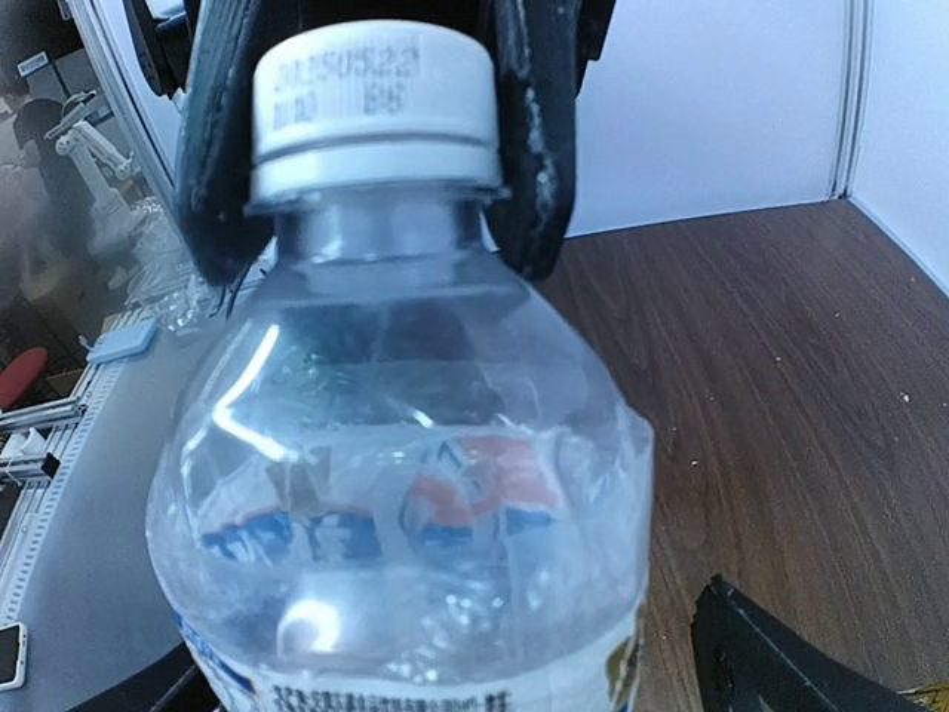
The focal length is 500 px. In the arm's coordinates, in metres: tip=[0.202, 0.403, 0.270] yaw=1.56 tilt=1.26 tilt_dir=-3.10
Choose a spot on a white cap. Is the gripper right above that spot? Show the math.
White cap: pixel (374, 100)
Spot straight below the gripper: (489, 622)
Offset right in the image ≈ 0.007 m (measured parallel to the ground, though from here the point appears left of the landing spot)
Offset up in the image ≈ 0.014 m
Image right, in the arm's axes = (cos(yaw), sin(yaw)) = (cos(1.56), sin(1.56)) = (0.011, 1.000)
Image up, in the arm's axes = (-sin(yaw), cos(yaw)) = (-1.000, 0.011)
Move = offset right · image right + offset up · image up = 0.007 · (0.011, 1.000) + 0.014 · (-1.000, 0.011) = (-0.014, 0.007) m
Goal = tip + move = (0.202, 0.403) + (-0.014, 0.007) = (0.188, 0.410) m
Distance to move = √((-0.014)² + 0.007²) = 0.016 m
Lined up (within 0.02 m)? 0.016 < 0.02, so yes
